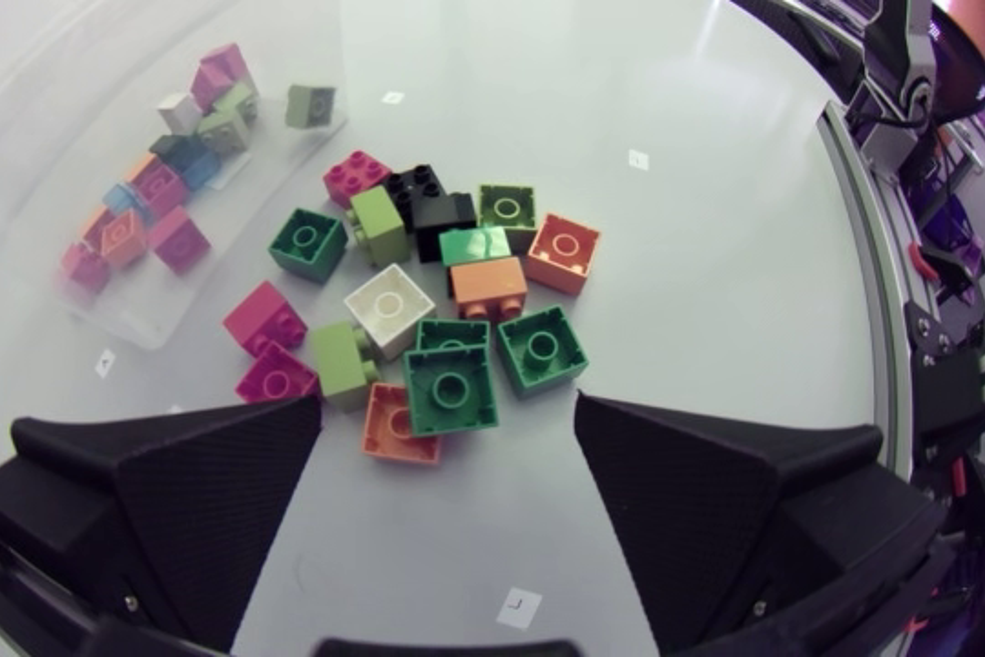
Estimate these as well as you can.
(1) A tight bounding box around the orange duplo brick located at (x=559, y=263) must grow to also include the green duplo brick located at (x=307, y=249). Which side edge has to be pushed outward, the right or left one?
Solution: left
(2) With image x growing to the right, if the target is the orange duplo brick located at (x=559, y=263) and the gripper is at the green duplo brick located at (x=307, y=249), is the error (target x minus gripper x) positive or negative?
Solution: positive
